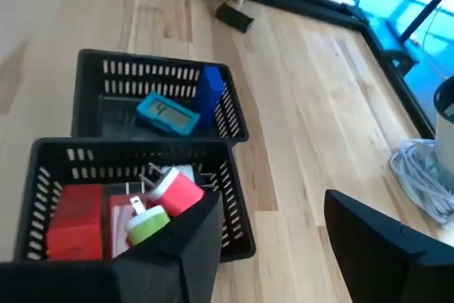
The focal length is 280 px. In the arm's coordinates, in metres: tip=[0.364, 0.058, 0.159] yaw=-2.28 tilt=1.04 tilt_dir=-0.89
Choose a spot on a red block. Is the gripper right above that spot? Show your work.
Red block: pixel (74, 233)
Where the gripper would land: (210, 286)
Gap right in the image ~ -0.098 m
Gap up in the image ~ 0.011 m
Image right, in the arm's axes = (cos(yaw), sin(yaw)) = (cos(-2.28), sin(-2.28)) = (-0.651, -0.759)
Image up, in the arm's axes = (-sin(yaw), cos(yaw)) = (0.759, -0.651)
Move = gap right * image right + gap up * image up = -0.098 * (-0.651, -0.759) + 0.011 * (0.759, -0.651) = (0.072, 0.067) m
Goal = tip + move = (0.364, 0.058) + (0.072, 0.067) = (0.436, 0.125) m
Distance to move = sqrt(0.072**2 + 0.067**2) = 0.098 m
Lined up (within 0.02 m)? 0.098 >= 0.02, so no
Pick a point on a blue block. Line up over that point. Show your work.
Blue block: pixel (210, 88)
Where the gripper would land: (210, 286)
Gap right in the image ~ -0.029 m
Gap up in the image ~ 0.175 m
Image right, in the arm's axes = (cos(yaw), sin(yaw)) = (cos(-2.28), sin(-2.28)) = (-0.651, -0.759)
Image up, in the arm's axes = (-sin(yaw), cos(yaw)) = (0.759, -0.651)
Move = gap right * image right + gap up * image up = -0.029 * (-0.651, -0.759) + 0.175 * (0.759, -0.651) = (0.152, -0.092) m
Goal = tip + move = (0.364, 0.058) + (0.152, -0.092) = (0.516, -0.034) m
Distance to move = sqrt(0.152**2 + (-0.092)**2) = 0.178 m
Lined up before the move (within 0.02 m)? 0.178 >= 0.02, so no
